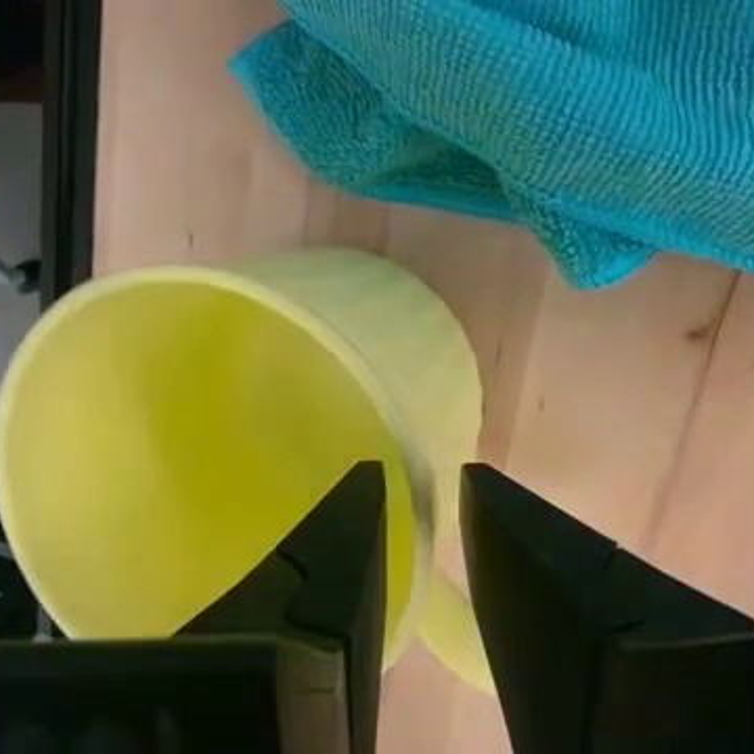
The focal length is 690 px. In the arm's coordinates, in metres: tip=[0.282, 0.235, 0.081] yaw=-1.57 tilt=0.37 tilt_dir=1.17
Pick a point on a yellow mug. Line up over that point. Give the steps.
Yellow mug: at (206, 386)
Where the gripper would land: (520, 380)
Gap right in the image ≈ -0.075 m
Gap up in the image ≈ 0.001 m
Image right, in the arm's axes = (cos(yaw), sin(yaw)) = (cos(-1.57), sin(-1.57)) = (0.001, -1.000)
Image up, in the arm's axes = (-sin(yaw), cos(yaw)) = (1.000, 0.001)
Move = gap right × image right + gap up × image up = -0.075 × (0.001, -1.000) + 0.001 × (1.000, 0.001) = (0.001, 0.075) m
Goal = tip + move = (0.282, 0.235) + (0.001, 0.075) = (0.283, 0.310) m
Distance to move = √(0.001² + 0.075²) = 0.075 m
Lined up already (within 0.02 m)? 0.075 ≥ 0.02, so no
